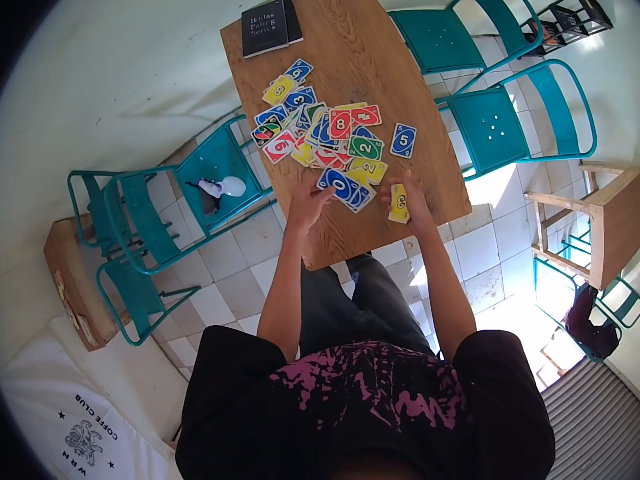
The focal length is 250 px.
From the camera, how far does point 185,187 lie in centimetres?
91.7

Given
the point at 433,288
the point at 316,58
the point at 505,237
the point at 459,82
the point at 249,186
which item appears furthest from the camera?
the point at 505,237

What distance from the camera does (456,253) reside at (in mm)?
1279

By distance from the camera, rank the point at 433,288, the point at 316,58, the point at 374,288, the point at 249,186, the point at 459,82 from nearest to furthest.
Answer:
the point at 433,288
the point at 316,58
the point at 374,288
the point at 249,186
the point at 459,82

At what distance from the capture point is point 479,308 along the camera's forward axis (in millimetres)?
1344

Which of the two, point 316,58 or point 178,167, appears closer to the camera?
point 316,58

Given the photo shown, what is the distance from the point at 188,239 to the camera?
1443 millimetres

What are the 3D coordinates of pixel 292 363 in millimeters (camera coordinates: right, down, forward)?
(-41, 169, 308)

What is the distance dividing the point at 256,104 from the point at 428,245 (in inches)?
21.76

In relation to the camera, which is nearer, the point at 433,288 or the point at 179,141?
the point at 433,288

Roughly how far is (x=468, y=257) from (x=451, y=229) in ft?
0.684

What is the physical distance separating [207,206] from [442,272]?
0.846m

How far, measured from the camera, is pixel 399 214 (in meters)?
0.528

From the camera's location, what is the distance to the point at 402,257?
1.411 metres

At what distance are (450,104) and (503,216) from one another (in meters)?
0.878

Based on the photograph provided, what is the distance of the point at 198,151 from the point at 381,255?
3.791 ft

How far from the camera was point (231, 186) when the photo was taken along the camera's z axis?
83.1 cm

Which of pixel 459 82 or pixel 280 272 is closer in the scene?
pixel 280 272

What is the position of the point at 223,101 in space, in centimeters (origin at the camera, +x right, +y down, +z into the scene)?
(-51.2, -70.2, 104.8)

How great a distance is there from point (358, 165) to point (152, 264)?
731 millimetres

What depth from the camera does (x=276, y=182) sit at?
623 millimetres

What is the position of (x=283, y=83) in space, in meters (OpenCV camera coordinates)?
(-0.108, -0.411, 0.547)

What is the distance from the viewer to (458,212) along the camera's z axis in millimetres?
590
